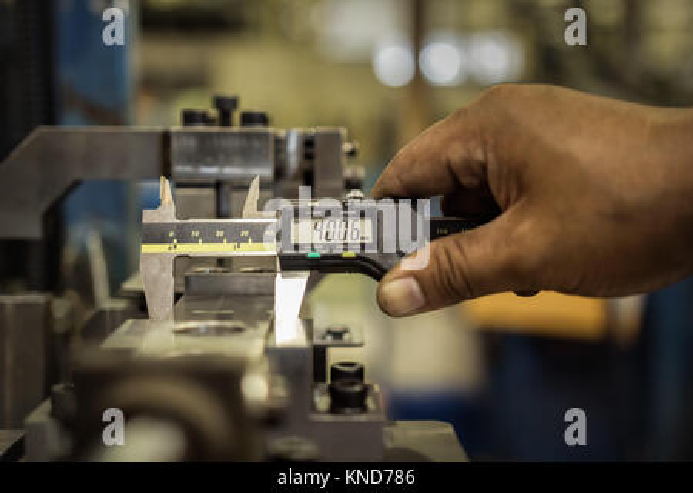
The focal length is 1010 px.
[request] For this image, determine the depth of the surface at (282, 174). In centimeters, please. Roughly is fine. Write numbers in words.
[reply] fifty-one centimetres
[request] Given the surface at (28, 160) and the digital caliper, return the one farther from the camera.
[reply] the surface at (28, 160)
[request] Camera-to-caliper display screen range in centimeters? Roughly is fine. Write numbers in words.
[reply] forty-two centimetres
